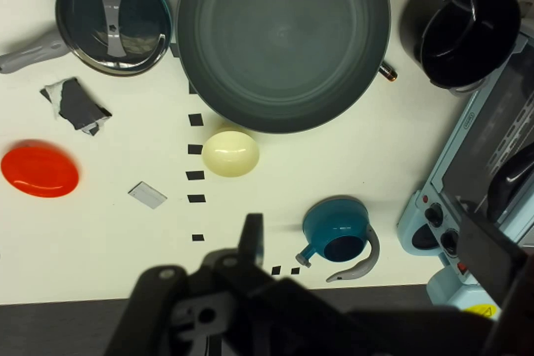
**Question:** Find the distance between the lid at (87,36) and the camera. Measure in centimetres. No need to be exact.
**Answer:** about 40 centimetres

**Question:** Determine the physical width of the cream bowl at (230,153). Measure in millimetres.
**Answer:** about 80 millimetres

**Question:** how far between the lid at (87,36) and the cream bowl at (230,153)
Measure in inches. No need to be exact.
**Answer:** about 9 inches

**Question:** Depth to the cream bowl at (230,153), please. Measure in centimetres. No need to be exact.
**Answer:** about 53 centimetres

